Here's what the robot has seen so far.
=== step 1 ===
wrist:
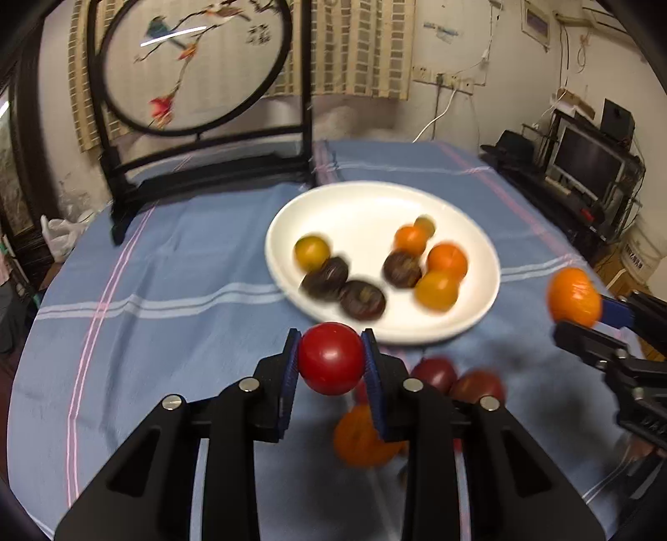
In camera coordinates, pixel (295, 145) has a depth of 54 cm.
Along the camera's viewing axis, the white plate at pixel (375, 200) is 35 cm out.
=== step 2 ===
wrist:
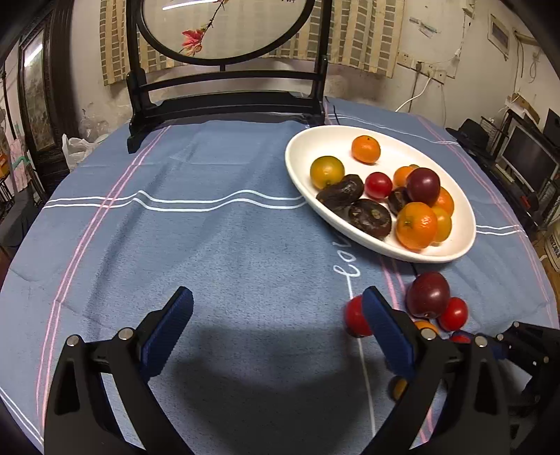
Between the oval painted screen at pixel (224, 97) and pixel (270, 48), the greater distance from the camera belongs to the oval painted screen at pixel (224, 97).
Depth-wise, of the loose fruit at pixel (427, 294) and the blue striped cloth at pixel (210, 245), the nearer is the loose fruit.
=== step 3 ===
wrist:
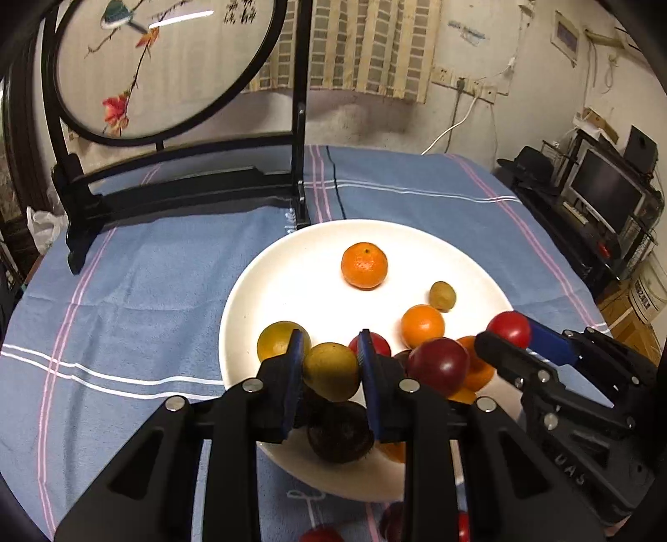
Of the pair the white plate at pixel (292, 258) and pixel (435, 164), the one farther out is pixel (435, 164).
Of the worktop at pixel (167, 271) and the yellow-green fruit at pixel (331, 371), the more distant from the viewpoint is the worktop.
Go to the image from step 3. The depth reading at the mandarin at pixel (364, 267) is 22 cm.
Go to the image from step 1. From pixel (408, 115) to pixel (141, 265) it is 114 cm.
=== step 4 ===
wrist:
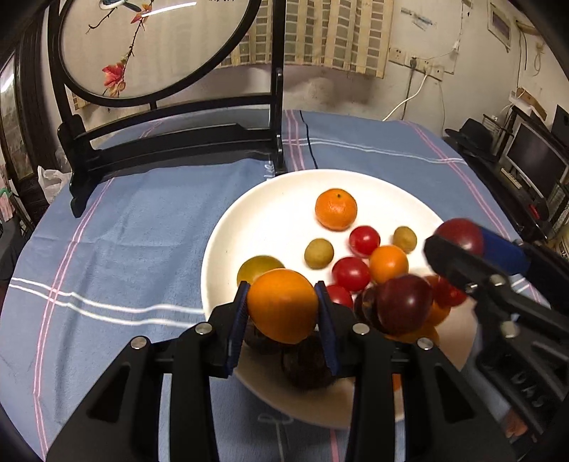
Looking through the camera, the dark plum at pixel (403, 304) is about 11 cm away.
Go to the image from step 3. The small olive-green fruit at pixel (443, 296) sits 22 cm from the camera.
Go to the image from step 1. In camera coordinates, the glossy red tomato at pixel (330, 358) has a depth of 10 cm.
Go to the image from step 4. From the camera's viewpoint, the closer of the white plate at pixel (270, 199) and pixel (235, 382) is pixel (235, 382).
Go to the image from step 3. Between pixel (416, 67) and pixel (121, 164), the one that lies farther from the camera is pixel (416, 67).
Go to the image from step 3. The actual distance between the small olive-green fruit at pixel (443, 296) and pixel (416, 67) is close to 82 cm.
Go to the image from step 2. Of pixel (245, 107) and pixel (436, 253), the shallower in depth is pixel (436, 253).
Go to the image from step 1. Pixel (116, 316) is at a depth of 21 cm.
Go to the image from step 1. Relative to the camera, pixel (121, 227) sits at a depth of 31 cm.
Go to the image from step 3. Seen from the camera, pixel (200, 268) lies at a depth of 25 cm.
